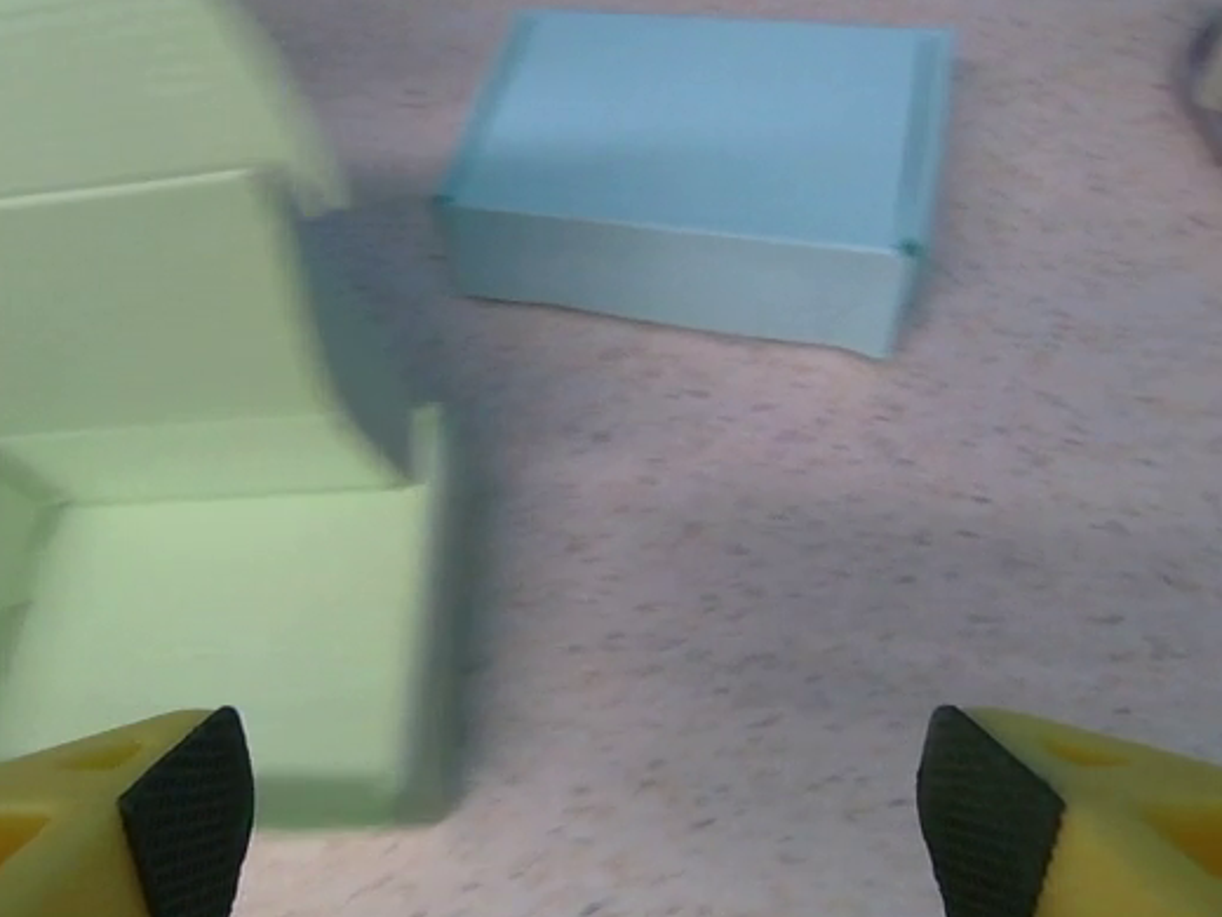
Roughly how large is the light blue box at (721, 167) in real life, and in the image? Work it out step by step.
True size ≈ 15.2 cm
Edges: (469, 131), (937, 198)
Apparent size = √((937 - 469)² + (198 - 131)²) = 473 px
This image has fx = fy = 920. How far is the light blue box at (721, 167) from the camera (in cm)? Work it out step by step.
Depth = focal length × true size / apparent size = 920 × 15.2 / 473 = 29.6 cm
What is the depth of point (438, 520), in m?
0.273
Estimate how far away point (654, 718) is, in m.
0.245
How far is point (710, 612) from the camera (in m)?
0.258
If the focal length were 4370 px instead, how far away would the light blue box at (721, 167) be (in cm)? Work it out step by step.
Depth = focal length × true size / apparent size = 4370 × 15.2 / 473 = 140.4 cm
